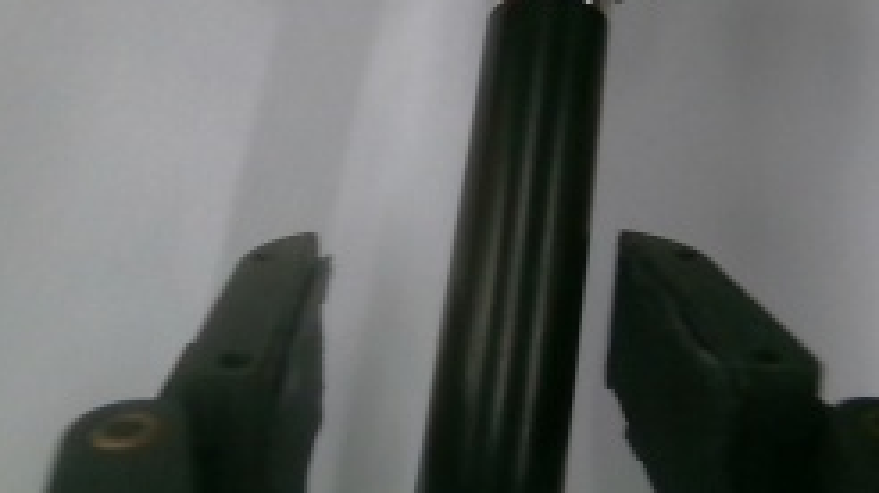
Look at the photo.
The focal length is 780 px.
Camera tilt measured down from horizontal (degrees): 70 degrees
